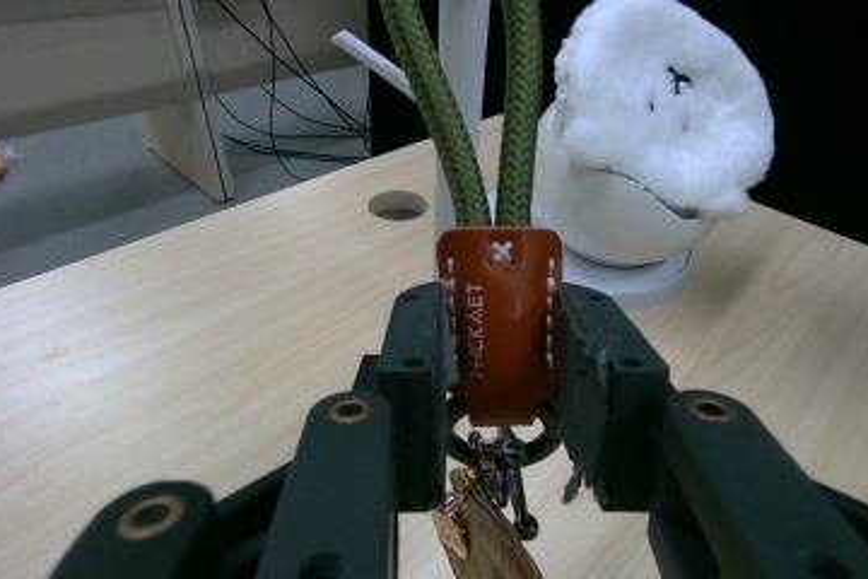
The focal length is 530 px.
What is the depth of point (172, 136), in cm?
161.8
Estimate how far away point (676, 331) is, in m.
0.330
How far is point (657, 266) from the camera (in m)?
0.359
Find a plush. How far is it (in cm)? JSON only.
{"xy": [664, 114], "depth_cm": 31.0}
